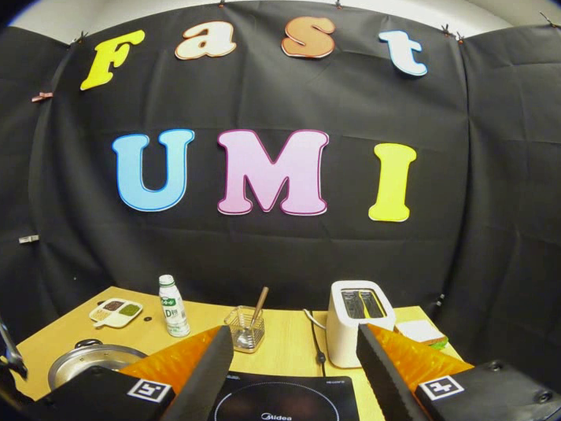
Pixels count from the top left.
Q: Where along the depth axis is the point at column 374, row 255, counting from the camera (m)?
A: 0.878 m.
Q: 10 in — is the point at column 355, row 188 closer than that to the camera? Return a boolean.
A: False
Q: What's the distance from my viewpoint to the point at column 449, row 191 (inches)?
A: 33.0 in.
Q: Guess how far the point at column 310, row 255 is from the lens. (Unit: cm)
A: 88.7 cm.
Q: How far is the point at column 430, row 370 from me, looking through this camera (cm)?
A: 7.1 cm.
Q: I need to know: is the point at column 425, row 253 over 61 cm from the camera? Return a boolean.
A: True
